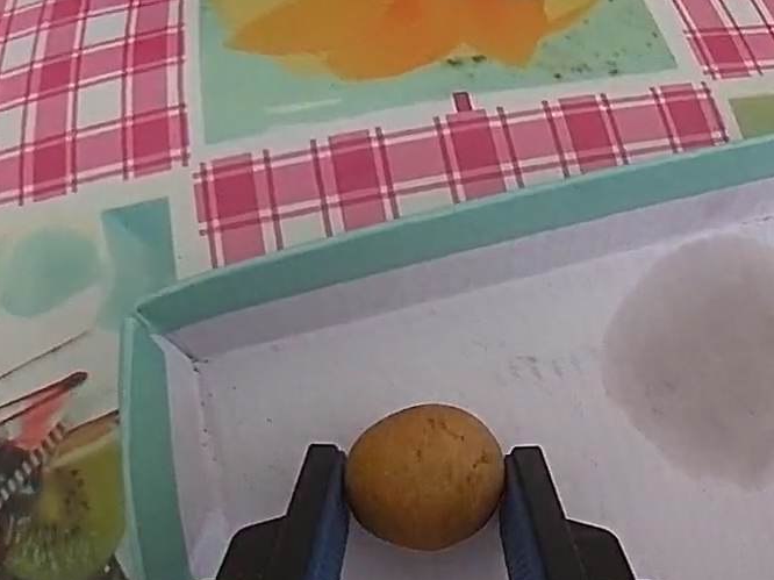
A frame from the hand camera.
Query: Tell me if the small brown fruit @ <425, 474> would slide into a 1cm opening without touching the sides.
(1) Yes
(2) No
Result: 2
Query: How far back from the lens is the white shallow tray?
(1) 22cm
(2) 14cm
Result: 2
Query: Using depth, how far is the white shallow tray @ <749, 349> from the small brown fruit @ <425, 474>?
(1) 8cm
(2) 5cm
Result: 1
